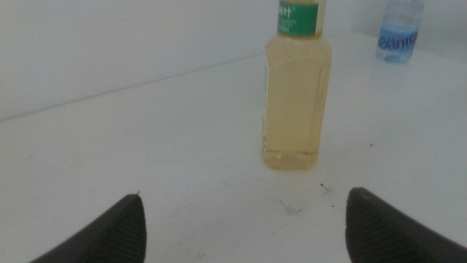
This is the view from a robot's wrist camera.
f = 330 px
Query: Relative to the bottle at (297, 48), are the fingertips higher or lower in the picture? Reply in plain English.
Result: The fingertips are lower in the picture.
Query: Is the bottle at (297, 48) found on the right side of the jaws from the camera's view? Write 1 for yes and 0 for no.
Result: 1
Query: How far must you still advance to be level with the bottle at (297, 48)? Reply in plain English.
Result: The bottle at (297, 48) is 7.7 inches ahead.
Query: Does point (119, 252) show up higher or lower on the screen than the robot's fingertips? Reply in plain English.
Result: In the image, point (119, 252) appears lower than the robot's fingertips.
